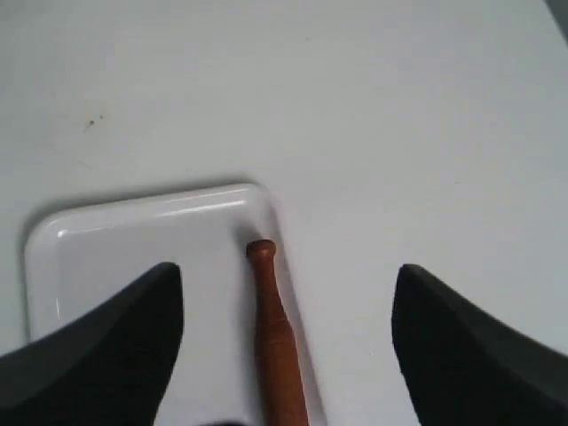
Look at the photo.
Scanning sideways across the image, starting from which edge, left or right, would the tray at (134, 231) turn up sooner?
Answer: left
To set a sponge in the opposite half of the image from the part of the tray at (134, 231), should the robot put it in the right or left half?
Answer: right
